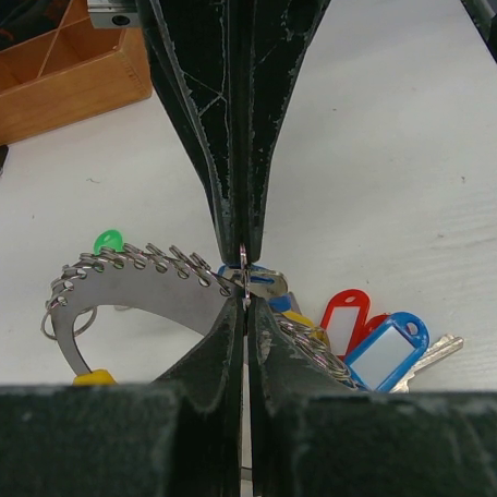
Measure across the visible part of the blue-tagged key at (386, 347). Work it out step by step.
Actual size ≈ 2.1 cm
Edges: (372, 333), (408, 369)
Size in pixels = sqrt((408 - 372)^2 + (369 - 333)^2) = 51 px
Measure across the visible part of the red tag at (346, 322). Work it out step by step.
Actual size ≈ 2.1 cm
Edges: (324, 314), (362, 328)
Size in pixels = sqrt((362 - 324)^2 + (328 - 314)^2) = 40 px
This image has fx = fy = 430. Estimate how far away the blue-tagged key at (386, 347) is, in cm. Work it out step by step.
Depth = focal length * actual size / size in pixels = 430 * 2.1 / 51 = 17.7 cm
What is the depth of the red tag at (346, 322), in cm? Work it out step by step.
Depth = focal length * actual size / size in pixels = 430 * 2.1 / 40 = 22.6 cm
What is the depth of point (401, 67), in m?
0.303
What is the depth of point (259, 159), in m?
0.121
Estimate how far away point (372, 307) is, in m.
0.215
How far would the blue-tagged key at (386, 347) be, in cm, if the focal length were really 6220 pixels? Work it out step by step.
Depth = focal length * actual size / size in pixels = 6220 * 2.1 / 51 = 256.1 cm
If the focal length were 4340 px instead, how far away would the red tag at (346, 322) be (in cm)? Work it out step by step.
Depth = focal length * actual size / size in pixels = 4340 * 2.1 / 40 = 227.8 cm
